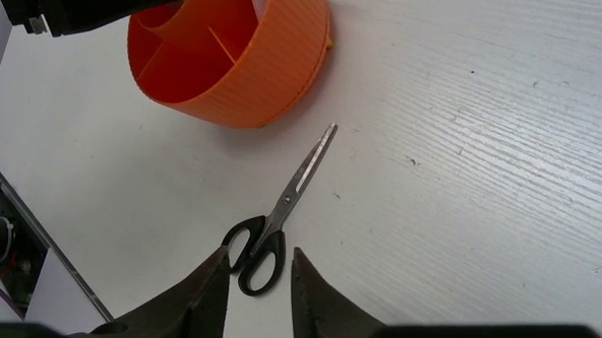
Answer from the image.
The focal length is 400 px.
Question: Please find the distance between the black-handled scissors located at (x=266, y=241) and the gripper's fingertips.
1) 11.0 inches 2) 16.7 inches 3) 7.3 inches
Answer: 3

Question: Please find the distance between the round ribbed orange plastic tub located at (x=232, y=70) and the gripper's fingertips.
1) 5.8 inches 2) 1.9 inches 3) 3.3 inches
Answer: 1

